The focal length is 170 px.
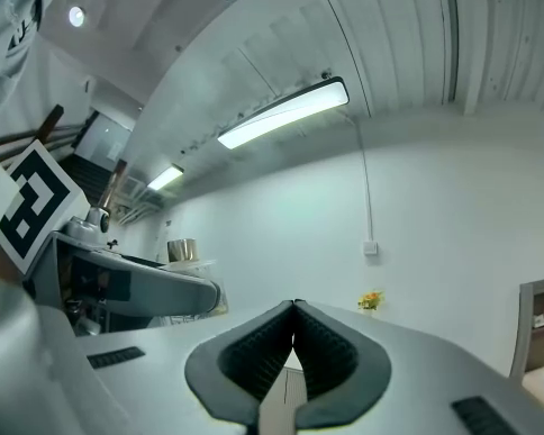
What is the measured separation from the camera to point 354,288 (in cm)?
97.1

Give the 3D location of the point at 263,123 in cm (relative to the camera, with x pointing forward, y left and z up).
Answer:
(118.7, 7.8, 70.9)

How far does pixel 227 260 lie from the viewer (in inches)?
69.71

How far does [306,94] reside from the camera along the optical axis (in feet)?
2.972

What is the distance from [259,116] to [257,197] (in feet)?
2.736

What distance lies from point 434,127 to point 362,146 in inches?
24.83

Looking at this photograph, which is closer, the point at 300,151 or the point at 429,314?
the point at 429,314

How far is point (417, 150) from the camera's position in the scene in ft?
3.069

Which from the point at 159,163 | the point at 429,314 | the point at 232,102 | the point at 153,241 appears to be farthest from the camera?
the point at 153,241

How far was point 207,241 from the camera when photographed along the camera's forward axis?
2103 millimetres

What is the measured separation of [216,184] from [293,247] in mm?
1599

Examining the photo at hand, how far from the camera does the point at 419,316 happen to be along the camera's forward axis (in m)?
0.681

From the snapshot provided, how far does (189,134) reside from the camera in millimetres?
1836

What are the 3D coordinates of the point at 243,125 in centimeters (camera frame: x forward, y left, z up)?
(123.6, 23.9, 71.5)

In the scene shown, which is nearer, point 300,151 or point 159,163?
point 300,151

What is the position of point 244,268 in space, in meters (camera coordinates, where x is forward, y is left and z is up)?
(1.595, 0.265, -0.477)

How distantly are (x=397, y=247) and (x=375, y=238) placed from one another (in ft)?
0.488

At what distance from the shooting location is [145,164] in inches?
99.30

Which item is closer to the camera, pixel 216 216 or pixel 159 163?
pixel 216 216

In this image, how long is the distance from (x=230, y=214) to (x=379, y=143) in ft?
5.471

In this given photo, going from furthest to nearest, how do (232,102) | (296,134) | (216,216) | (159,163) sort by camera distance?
(159,163) > (216,216) > (296,134) > (232,102)

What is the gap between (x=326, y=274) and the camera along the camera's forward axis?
43.82 inches

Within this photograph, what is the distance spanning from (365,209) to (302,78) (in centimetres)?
113.0
